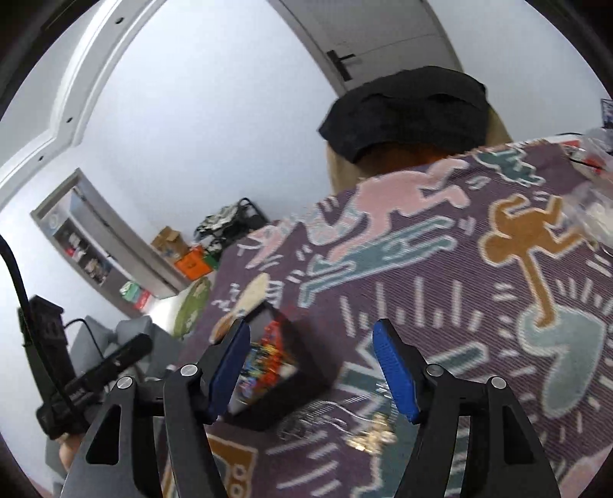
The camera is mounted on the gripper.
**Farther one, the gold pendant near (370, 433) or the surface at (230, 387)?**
gold pendant near (370, 433)

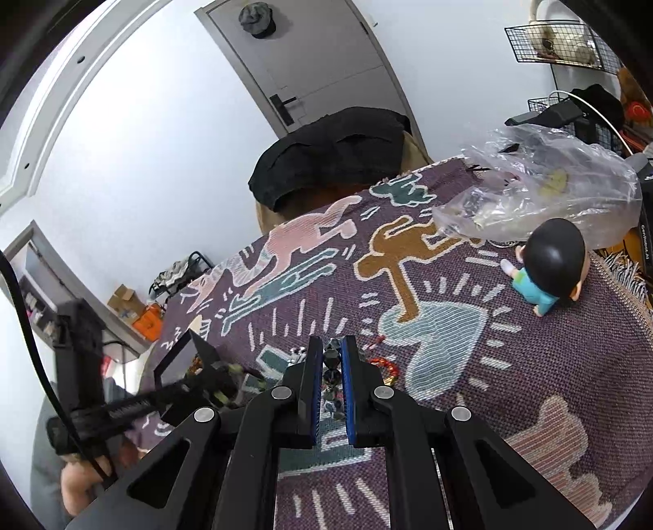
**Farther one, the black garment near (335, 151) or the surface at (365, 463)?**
black garment near (335, 151)

